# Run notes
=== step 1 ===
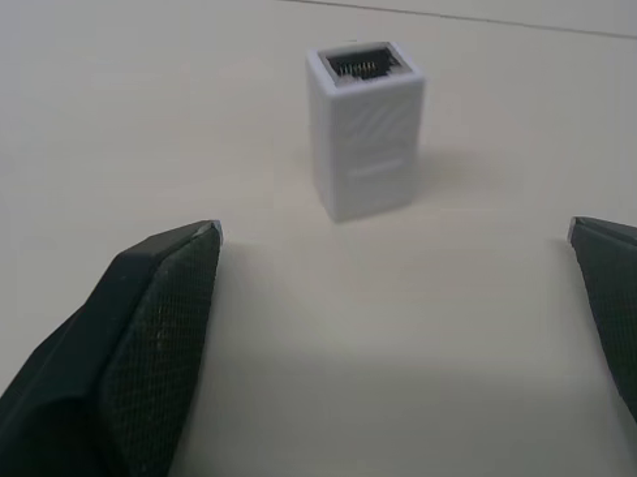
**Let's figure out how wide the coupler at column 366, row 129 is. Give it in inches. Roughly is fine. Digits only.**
1

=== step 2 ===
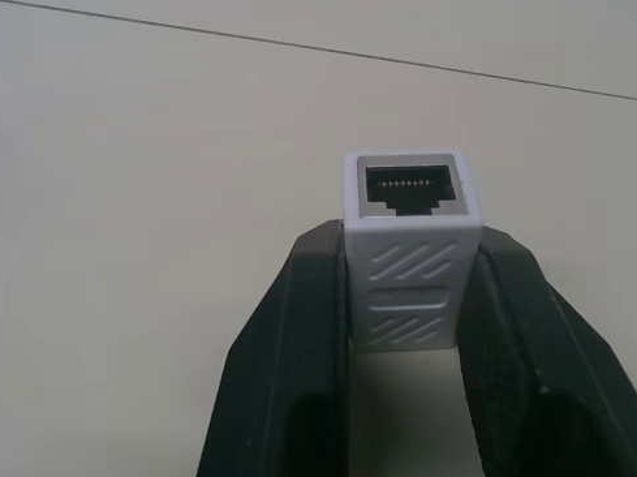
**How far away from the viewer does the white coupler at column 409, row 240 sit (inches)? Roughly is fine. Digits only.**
3

